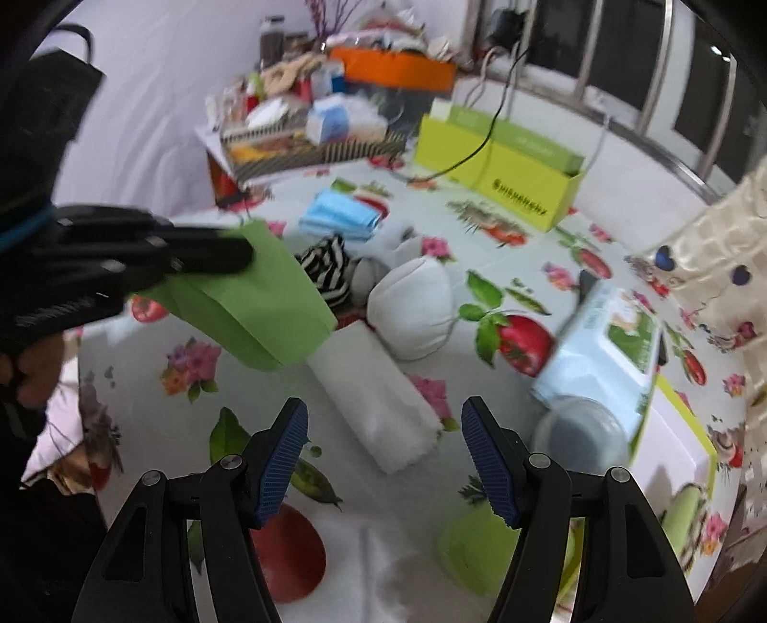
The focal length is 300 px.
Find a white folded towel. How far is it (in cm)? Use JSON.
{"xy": [379, 408], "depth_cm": 16.5}
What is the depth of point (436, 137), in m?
0.415
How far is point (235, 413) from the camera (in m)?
0.173
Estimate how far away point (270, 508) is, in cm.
6.8
